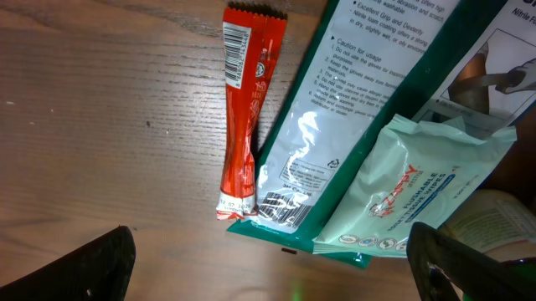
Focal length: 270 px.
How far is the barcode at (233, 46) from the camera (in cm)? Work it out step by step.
True span: about 3.2 cm
Opposite edges: (227, 82), (237, 25)
Apparent span = sqrt((237 - 227)^2 + (82 - 25)^2) = 58 px
Distance = focal length * true span / apparent span = 270 * 3.2 / 58 = 14.9 cm
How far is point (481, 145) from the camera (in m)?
0.155
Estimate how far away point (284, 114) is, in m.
0.173
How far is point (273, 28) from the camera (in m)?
0.148
